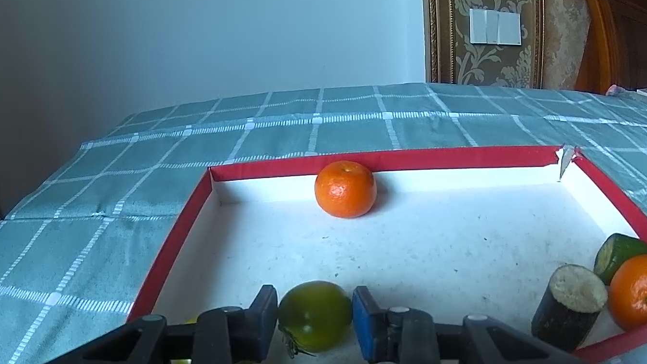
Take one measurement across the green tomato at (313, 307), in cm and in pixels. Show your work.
Physical size ≈ 3.2 cm
Opposite edges: (312, 281), (317, 353)
Size in pixels = √((317 - 312)² + (353 - 281)²) = 72 px
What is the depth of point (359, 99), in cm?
52.9
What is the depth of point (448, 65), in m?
0.772
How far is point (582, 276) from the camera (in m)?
0.143
